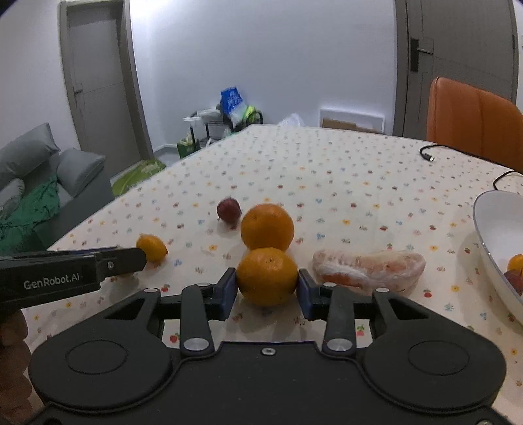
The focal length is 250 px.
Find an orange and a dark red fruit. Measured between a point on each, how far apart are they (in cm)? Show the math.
Orange: pixel (267, 273), depth ≈ 12.8 cm
Dark red fruit: pixel (227, 210), depth ≈ 22.6 cm
Offset in the image plane ≈ 5.2 cm
Depth offset = 22.6 - 12.8 = 9.8 cm
Straight-line distance = sqrt(offset in the image plane^2 + depth offset^2) = sqrt(5.2^2 + 9.8^2) = 11.1 cm
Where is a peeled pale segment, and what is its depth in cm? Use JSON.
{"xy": [396, 270], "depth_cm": 14.5}
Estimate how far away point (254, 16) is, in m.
1.36
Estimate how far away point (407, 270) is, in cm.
14.5
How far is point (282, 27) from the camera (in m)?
1.34
